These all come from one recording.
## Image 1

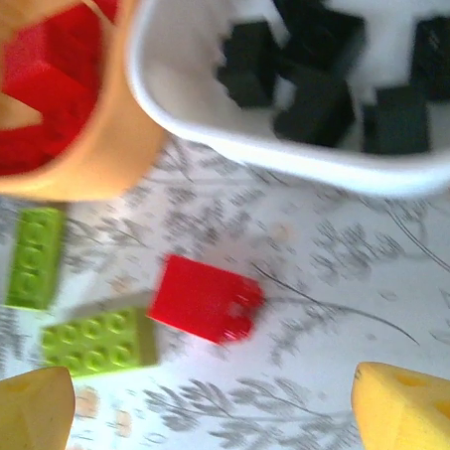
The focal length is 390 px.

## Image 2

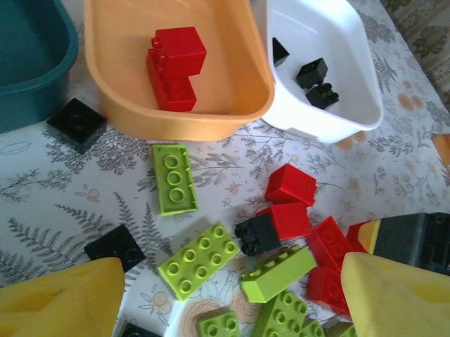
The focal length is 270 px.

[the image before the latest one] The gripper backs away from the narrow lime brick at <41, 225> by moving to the right.
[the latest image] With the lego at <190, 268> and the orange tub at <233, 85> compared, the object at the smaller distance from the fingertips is the lego.
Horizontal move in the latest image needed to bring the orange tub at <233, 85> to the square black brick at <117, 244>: left.
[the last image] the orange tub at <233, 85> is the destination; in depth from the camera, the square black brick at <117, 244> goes farther
